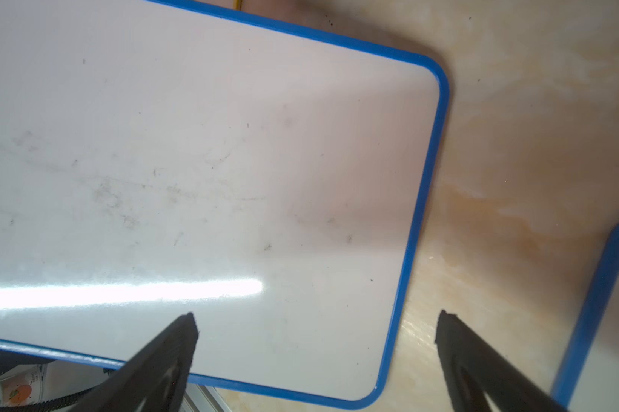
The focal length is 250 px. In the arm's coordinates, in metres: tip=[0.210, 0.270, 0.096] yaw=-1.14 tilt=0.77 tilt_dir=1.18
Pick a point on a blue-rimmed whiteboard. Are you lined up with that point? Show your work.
Blue-rimmed whiteboard: at (607, 391)
Going straight down, the gripper lands at: (383, 282)
Gap right in the picture ≈ 0.098 m
Gap up in the picture ≈ -0.031 m
Picture right, in the arm's axes = (cos(yaw), sin(yaw)) = (cos(-1.14), sin(-1.14)) = (0.418, -0.909)
Picture up, in the arm's axes = (-sin(yaw), cos(yaw)) = (0.909, 0.418)
Move = gap right × picture right + gap up × picture up = 0.098 × (0.418, -0.909) + (-0.031) × (0.909, 0.418) = (0.013, -0.102) m
Goal = tip + move = (0.210, 0.270) + (0.013, -0.102) = (0.223, 0.168) m
Distance to move = √(0.013² + (-0.102)²) = 0.103 m
Lined up (within 0.02 m)? 0.103 ≥ 0.02, so no
